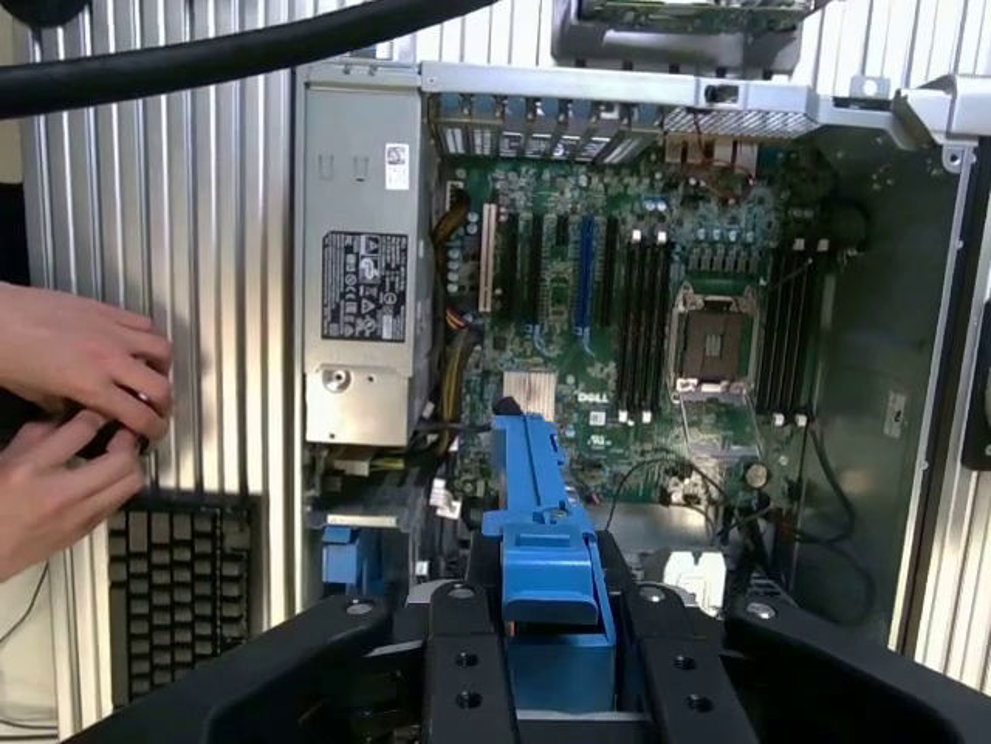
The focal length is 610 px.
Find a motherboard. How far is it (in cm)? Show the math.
Position in the image: (641, 298)
Endpoints: (460, 313), (815, 327)
Apparent span = sqrt((815 - 460)**2 + (327 - 313)**2) = 355 px
True span ~ 30.6 cm
Distance = focal length * true span / apparent span = 610 * 30.6 / 355 = 52.6 cm
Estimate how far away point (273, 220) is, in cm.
51.7
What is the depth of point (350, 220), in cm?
35.7
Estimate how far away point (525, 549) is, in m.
0.121
